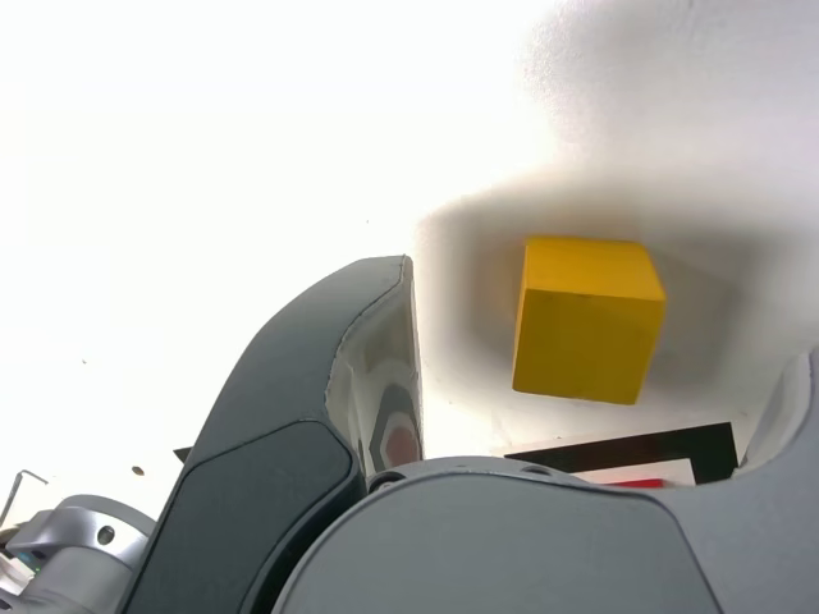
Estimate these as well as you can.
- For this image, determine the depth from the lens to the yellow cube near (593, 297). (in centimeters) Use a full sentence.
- Looking through the camera, the yellow cube near (593, 297) is about 14.5 centimeters away.
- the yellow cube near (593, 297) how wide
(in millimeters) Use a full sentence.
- The span of the yellow cube near (593, 297) from edge to edge is 40 millimeters.
